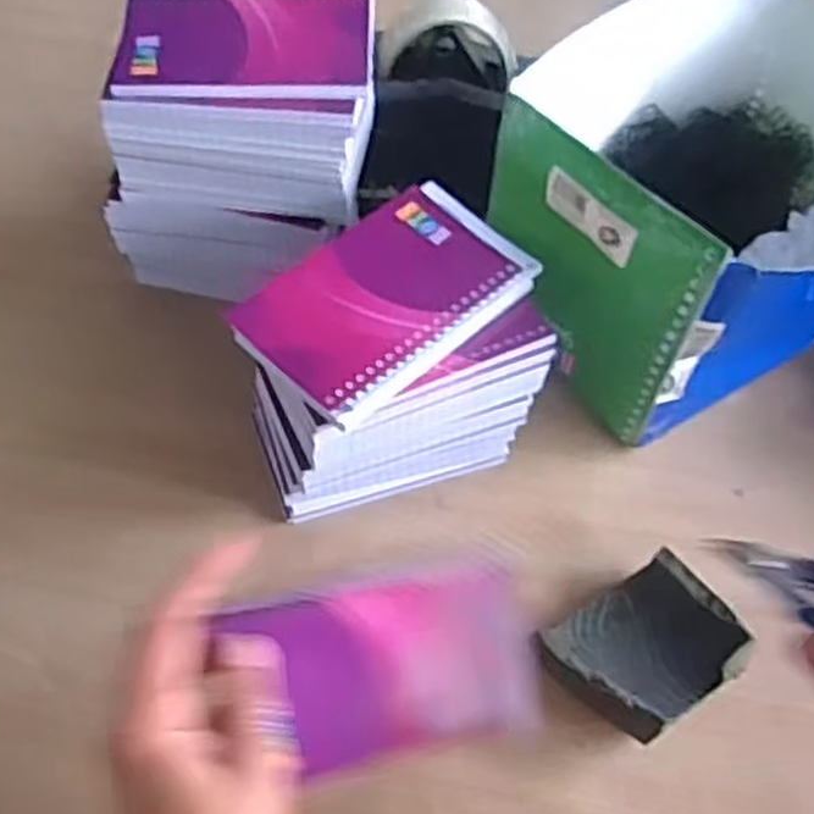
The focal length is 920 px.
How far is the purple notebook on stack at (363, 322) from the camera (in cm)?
45.0
